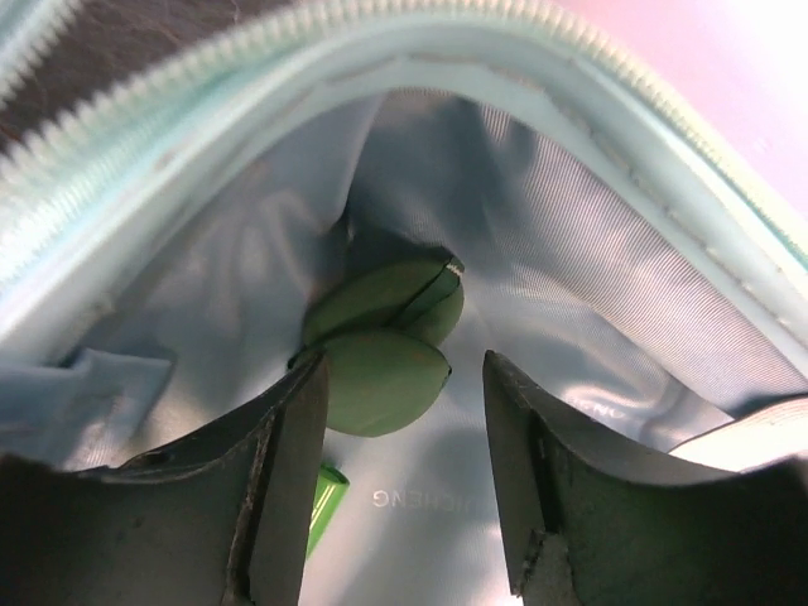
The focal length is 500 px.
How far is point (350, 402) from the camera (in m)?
0.148
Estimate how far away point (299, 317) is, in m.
0.134
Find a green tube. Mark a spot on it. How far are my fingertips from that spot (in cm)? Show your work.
Where the fingertips would meet: at (405, 367), depth ≈ 14.9 cm
Green tube: at (332, 485), depth ≈ 15.9 cm
Ahead = object depth - fingertip depth = 15.9 - 14.9 = 1.0 cm
Right of the fingertips ≈ -2.4 cm
Down from the fingertips ≈ 4.0 cm
Total distance = √(ahead² + right² + down²) = √(1.0² + (-2.4)² + 4.0²) = 4.8 cm
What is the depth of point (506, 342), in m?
0.163
